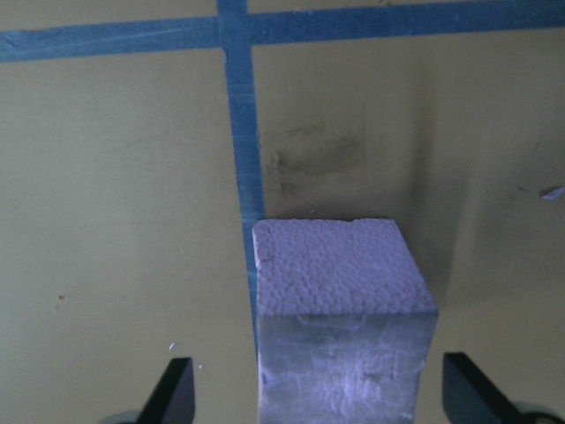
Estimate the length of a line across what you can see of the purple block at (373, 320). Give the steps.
Actual size ≈ 5.7 cm
Opposite edges: (257, 322), (436, 320)
Size in the image = √((436 − 257)² + (322 − 320)²) = 179 px
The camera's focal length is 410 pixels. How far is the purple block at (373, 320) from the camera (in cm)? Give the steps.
Distance from the camera = focal length × actual size / size in the image = 410 × 5.7 / 179 = 13.1 cm
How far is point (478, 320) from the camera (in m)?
0.206
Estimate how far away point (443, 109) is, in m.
0.154
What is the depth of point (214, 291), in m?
0.192
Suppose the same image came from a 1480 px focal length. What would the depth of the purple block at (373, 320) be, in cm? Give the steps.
Distance from the camera = focal length × actual size / size in the image = 1480 × 5.7 / 179 = 47.1 cm
